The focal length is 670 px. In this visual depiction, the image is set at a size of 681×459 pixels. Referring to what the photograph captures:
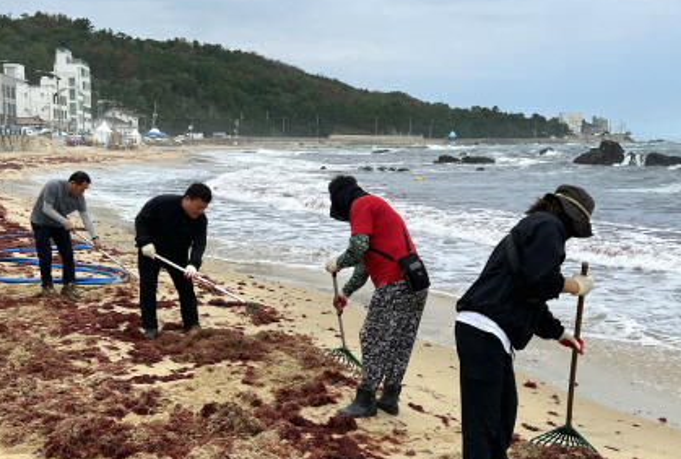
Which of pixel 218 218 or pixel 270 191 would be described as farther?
pixel 270 191

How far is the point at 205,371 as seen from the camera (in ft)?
18.4

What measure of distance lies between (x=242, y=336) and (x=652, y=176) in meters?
37.0

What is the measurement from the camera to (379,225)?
478 cm

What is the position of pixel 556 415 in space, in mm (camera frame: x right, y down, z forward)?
(1781, 1549, 5659)

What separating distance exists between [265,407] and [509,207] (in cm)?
1880

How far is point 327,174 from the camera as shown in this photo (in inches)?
1603

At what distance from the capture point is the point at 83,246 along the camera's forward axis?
1166 cm

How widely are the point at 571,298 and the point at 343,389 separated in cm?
549

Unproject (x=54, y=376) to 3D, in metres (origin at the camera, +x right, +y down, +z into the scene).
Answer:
(-2.32, 1.19, 5.20)

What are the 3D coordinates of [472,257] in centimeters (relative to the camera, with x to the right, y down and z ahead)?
(250, 56, 1315)

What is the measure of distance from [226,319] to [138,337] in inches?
51.3

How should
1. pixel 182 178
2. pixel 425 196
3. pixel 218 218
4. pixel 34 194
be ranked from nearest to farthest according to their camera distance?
pixel 218 218, pixel 34 194, pixel 425 196, pixel 182 178

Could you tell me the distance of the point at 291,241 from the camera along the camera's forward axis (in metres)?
14.7

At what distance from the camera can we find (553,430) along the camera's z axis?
482 cm

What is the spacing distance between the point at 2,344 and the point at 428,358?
4.18 m

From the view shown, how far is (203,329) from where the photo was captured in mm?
6662

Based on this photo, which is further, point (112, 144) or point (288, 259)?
point (112, 144)

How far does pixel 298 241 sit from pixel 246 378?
366 inches

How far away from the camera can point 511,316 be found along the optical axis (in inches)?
133

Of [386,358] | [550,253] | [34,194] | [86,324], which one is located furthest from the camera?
[34,194]

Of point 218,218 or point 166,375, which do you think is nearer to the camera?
point 166,375

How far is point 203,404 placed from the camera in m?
4.85
